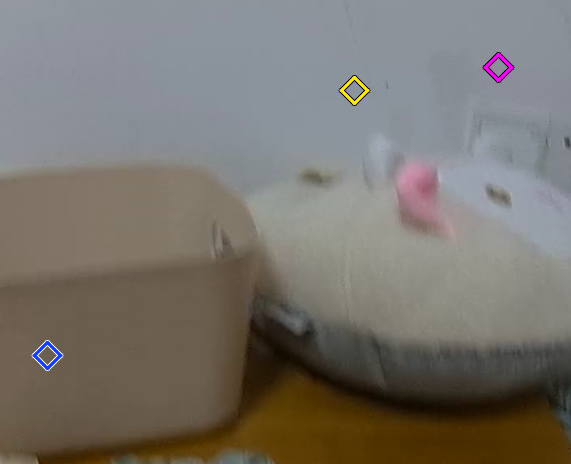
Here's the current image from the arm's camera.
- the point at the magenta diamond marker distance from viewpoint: 57.1 cm
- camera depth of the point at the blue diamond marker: 26.7 cm
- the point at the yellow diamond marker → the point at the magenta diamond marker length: 14.8 cm
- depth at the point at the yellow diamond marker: 57.4 cm
